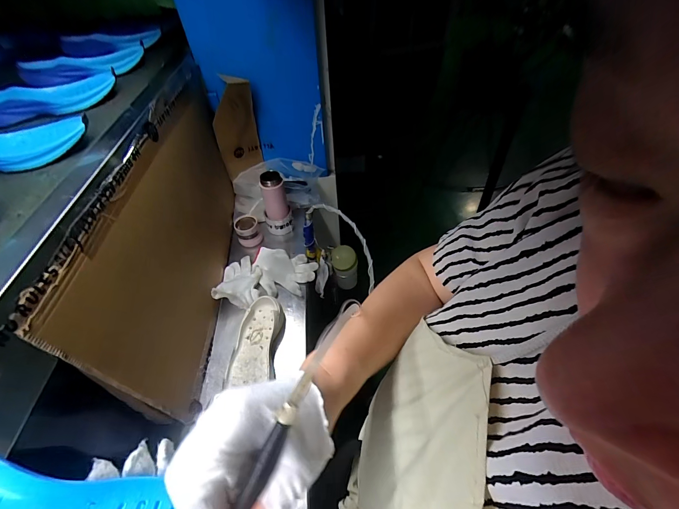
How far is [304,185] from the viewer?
37.45 inches

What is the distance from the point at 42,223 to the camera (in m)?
0.361

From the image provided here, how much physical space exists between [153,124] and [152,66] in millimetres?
332

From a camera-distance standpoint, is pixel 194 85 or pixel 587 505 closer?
pixel 587 505

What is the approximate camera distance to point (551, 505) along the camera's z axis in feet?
0.446

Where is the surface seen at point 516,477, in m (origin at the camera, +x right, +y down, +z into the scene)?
(0.087, 0.110, 0.155)

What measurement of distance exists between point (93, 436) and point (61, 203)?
1.580 ft

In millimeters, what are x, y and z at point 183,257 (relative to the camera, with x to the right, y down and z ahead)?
(-355, 8, 716)

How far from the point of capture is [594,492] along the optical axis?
13.2cm

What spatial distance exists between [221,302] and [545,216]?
28.72 inches

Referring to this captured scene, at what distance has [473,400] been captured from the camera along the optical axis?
201mm

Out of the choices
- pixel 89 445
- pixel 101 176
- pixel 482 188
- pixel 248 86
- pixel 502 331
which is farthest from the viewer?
pixel 482 188

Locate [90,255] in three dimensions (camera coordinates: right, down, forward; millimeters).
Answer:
(-306, 1, 387)

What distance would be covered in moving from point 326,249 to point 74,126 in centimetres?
62.6

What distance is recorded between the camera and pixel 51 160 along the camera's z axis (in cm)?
45.4

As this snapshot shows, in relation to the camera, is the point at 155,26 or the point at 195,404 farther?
the point at 155,26

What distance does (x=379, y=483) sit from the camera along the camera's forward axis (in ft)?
0.820

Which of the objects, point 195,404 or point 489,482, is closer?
point 489,482

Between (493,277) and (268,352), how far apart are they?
53.7 centimetres

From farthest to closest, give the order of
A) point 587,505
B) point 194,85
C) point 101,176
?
1. point 194,85
2. point 101,176
3. point 587,505

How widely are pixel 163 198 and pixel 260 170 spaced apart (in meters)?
0.342

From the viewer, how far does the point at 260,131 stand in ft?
4.335

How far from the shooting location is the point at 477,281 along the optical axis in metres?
0.247
